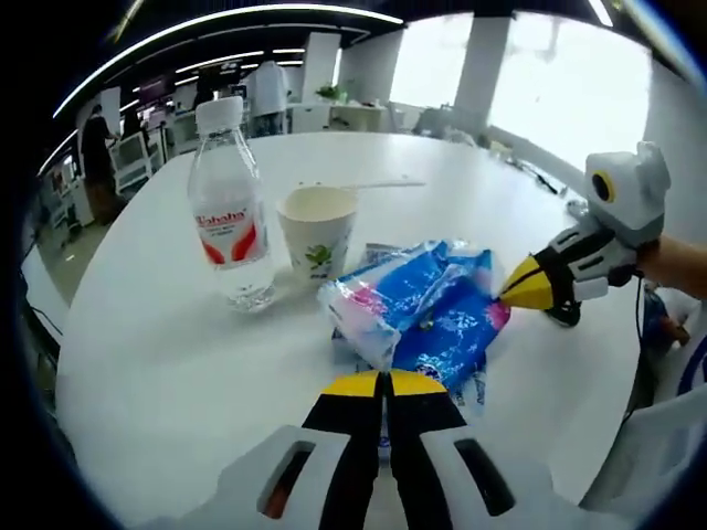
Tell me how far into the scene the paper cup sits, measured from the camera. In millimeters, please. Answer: 217 mm
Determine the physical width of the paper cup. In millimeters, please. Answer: 56 mm
